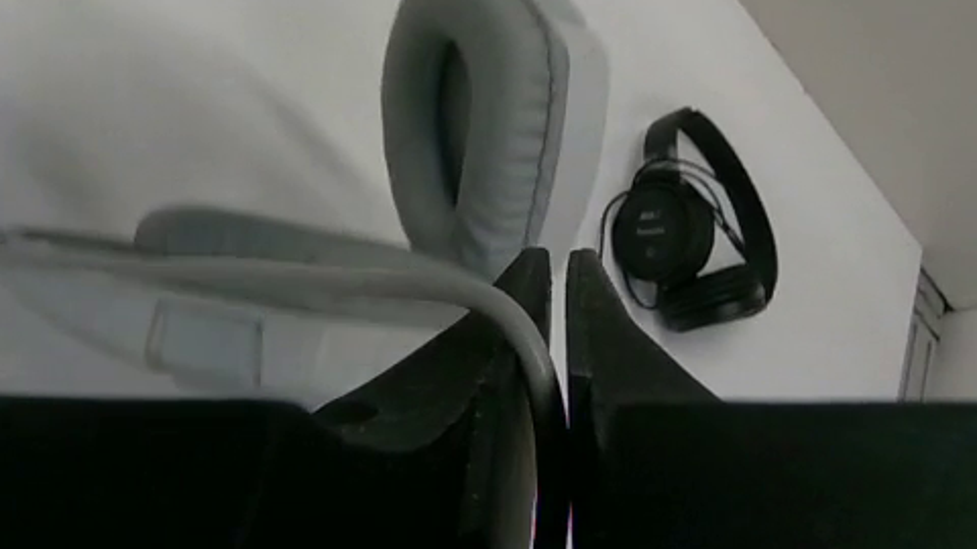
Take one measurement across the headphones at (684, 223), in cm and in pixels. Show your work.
Actual size ~ 13.8 cm
Opposite edges: (645, 138), (729, 319)
Apparent size = sqrt((729 - 645)**2 + (319 - 138)**2) = 200 px
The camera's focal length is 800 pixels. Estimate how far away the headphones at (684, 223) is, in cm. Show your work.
Distance = focal length * actual size / apparent size = 800 * 13.8 / 200 = 55.2 cm
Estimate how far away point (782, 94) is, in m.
0.771
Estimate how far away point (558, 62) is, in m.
0.245
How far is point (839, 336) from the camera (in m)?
0.709
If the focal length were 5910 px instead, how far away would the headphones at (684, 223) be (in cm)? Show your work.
Distance = focal length * actual size / apparent size = 5910 * 13.8 / 200 = 407.8 cm
